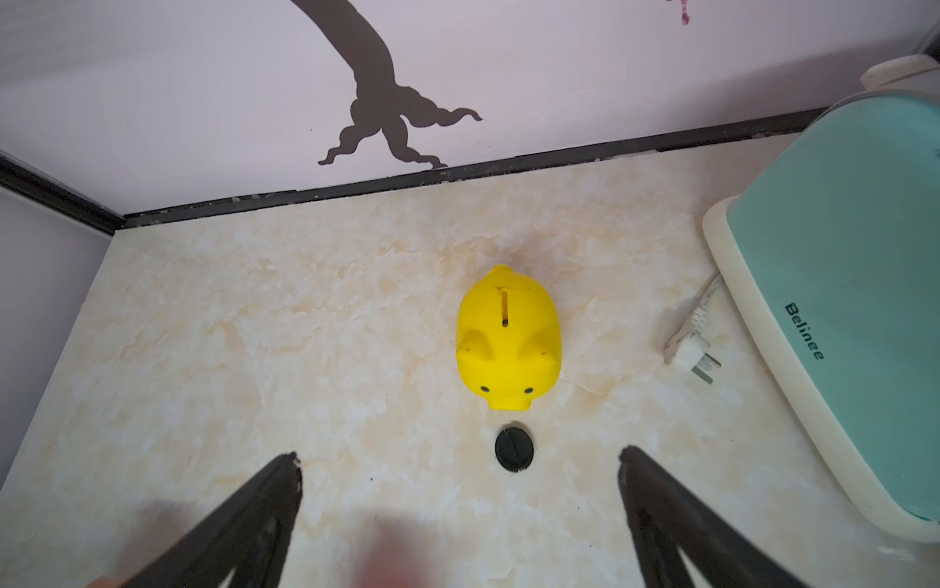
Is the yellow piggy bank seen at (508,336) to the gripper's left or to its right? right
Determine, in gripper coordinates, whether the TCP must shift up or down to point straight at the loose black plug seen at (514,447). down
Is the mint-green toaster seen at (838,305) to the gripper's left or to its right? right
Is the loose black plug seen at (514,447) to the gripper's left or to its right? right
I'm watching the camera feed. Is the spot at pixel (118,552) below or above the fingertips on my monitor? Below.
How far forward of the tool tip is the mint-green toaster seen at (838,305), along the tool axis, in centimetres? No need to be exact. 14
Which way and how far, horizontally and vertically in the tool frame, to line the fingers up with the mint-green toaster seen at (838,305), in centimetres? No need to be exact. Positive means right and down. 27, 3
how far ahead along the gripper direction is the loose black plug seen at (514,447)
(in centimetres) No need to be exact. 16
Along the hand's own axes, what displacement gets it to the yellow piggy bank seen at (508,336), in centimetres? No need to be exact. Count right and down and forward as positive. 4, 7, 16
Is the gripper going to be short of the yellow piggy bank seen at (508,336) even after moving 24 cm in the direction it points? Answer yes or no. No.
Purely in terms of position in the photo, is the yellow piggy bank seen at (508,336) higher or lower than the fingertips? Higher.
